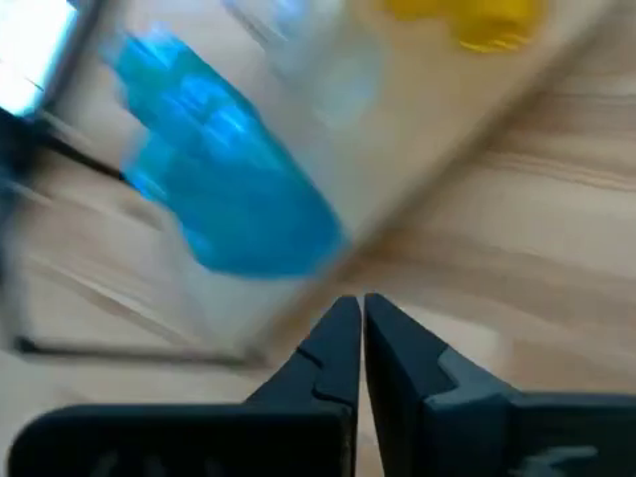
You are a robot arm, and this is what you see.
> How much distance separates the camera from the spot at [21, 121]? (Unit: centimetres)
The camera sees the spot at [21, 121] at a depth of 59.1 cm.
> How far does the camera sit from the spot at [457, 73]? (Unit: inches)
In this image, the depth of the spot at [457, 73] is roughly 11.0 in.
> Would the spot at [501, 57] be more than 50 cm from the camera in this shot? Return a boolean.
false
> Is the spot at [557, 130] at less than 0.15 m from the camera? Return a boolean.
false
